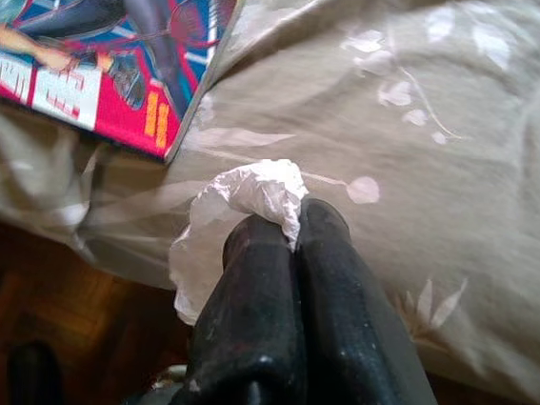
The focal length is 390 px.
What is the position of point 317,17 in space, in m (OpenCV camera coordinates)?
(0.035, -0.135, 0.278)

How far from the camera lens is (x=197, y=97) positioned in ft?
0.85

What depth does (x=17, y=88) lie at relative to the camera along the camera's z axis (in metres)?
0.25

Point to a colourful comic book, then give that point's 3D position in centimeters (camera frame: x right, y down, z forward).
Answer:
[88, 44], at (-12.1, -10.5, 25.5)

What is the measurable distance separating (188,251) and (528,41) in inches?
12.08

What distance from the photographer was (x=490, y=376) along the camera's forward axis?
11.63 inches

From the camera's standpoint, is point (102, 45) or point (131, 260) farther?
point (131, 260)

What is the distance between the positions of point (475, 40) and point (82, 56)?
28.1 cm

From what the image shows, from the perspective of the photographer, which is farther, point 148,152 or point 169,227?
point 169,227

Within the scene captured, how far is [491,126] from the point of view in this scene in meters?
0.28

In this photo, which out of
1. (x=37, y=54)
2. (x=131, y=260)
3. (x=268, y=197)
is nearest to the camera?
(x=268, y=197)

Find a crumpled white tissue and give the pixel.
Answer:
(245, 191)

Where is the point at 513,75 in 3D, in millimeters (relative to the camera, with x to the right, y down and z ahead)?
(183, -95, 282)

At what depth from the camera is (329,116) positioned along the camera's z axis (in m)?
0.27

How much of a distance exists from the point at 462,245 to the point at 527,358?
103mm

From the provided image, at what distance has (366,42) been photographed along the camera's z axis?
27.9 cm

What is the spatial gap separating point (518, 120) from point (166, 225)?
27.8 centimetres

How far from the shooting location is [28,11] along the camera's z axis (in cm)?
25.5

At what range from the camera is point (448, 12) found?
0.28 meters
